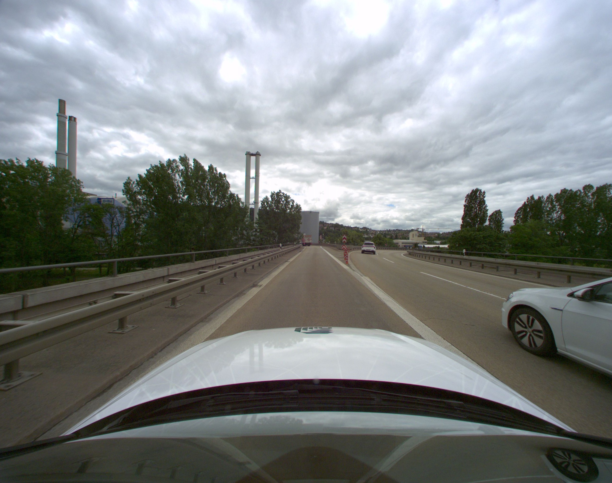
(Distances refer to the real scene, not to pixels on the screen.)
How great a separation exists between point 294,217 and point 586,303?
142 ft

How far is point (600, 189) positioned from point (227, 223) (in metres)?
94.4

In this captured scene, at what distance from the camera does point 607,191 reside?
60503mm

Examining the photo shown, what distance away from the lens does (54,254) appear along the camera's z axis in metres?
47.8

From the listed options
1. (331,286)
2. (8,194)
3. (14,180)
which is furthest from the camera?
(8,194)

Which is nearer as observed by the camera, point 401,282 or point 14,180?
point 401,282

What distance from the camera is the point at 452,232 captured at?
180 feet

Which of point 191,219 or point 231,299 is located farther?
point 191,219

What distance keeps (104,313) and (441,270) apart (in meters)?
14.8

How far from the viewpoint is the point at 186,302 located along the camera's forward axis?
5249 millimetres

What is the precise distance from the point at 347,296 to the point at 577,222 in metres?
83.4

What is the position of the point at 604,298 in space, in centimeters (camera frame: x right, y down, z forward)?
(319, 63, 249)

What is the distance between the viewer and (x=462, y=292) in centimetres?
709

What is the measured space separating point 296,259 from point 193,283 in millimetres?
13847

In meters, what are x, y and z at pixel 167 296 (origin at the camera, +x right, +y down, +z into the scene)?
(-2.62, 1.01, 4.19)

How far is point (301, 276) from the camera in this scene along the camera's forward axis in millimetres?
9977

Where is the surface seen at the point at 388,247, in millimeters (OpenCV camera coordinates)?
(21430, 2072, 63157)

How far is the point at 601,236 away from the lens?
57977mm

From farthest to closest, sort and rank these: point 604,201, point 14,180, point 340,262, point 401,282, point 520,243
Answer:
1. point 604,201
2. point 520,243
3. point 14,180
4. point 340,262
5. point 401,282

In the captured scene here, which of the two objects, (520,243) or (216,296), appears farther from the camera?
(520,243)

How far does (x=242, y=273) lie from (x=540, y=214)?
3129 inches

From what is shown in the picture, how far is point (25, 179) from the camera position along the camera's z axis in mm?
37729

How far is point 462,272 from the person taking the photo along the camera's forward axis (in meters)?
12.6
